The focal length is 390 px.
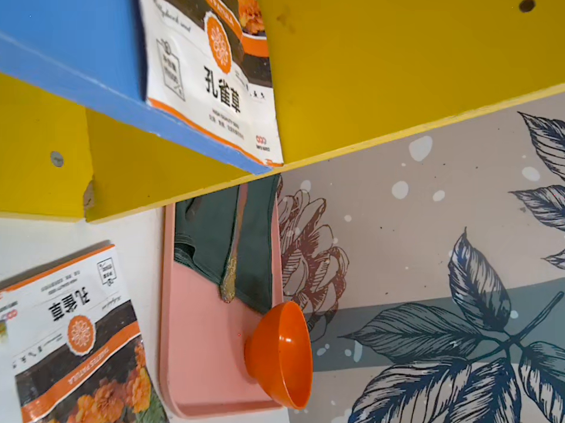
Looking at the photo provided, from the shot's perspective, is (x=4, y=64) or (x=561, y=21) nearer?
(x=4, y=64)

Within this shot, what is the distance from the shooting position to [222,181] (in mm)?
236

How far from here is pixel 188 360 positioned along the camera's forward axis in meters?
0.34

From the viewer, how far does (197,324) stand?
369 mm

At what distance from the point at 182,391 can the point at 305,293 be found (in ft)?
1.11

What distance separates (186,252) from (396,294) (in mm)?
353

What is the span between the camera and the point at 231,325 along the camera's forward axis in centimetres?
43.3

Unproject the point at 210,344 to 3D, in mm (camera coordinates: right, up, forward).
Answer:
(-73, -126, 385)

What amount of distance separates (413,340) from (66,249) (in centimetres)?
49.1

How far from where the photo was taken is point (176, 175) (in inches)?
9.74

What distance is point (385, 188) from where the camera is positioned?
615 millimetres

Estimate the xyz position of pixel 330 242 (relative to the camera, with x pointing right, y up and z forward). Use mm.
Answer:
(72, -47, 635)

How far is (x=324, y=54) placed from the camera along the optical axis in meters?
0.22

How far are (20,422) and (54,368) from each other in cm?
3.1

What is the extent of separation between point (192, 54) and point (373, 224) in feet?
1.65

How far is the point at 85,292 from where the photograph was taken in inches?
9.83

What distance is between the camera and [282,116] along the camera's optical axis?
227mm

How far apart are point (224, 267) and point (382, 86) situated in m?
0.28

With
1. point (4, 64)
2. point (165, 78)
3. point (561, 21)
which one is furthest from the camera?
point (561, 21)

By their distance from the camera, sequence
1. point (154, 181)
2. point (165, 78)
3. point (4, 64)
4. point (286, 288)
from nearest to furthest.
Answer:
point (4, 64), point (165, 78), point (154, 181), point (286, 288)

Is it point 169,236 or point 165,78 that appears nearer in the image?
point 165,78

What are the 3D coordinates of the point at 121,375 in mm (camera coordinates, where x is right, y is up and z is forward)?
(-116, -111, 266)

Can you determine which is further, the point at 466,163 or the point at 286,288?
the point at 286,288
